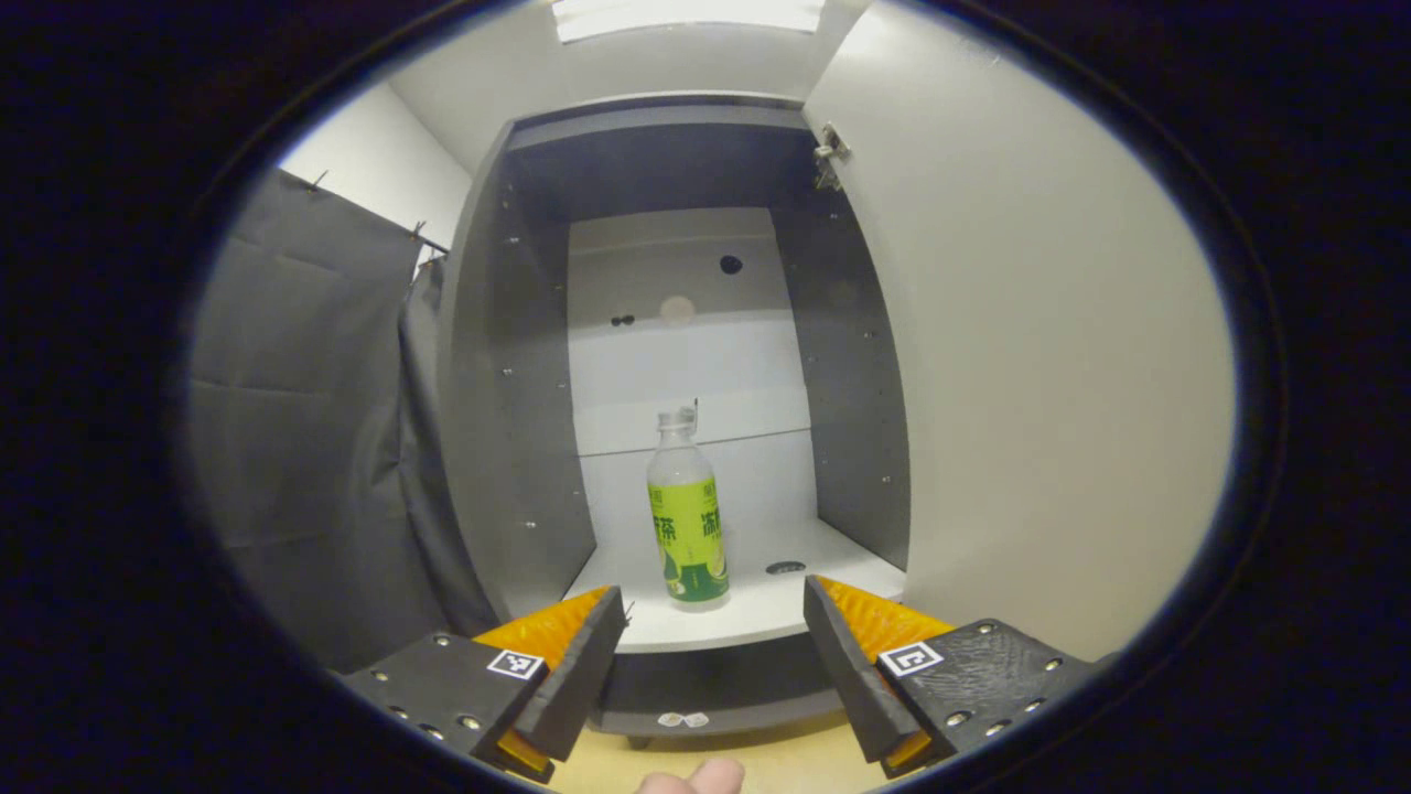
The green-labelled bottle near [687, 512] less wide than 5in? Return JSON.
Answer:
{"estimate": true}
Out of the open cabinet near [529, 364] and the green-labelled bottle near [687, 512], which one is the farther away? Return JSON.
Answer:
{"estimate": "open cabinet"}
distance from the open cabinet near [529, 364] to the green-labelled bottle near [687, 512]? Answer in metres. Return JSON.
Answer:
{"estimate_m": 0.255}
